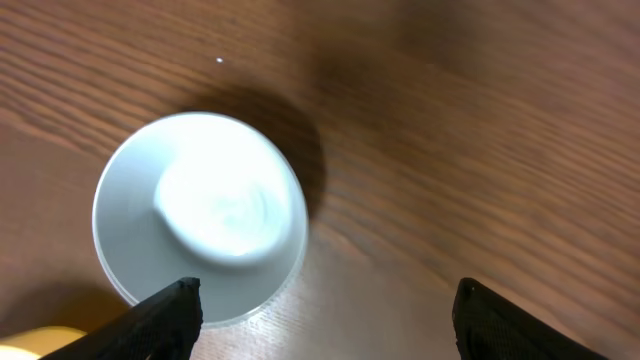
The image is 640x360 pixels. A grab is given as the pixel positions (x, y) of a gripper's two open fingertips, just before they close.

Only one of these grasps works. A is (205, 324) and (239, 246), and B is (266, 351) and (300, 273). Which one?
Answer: A

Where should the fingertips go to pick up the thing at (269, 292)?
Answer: [[94, 177], [184, 192]]

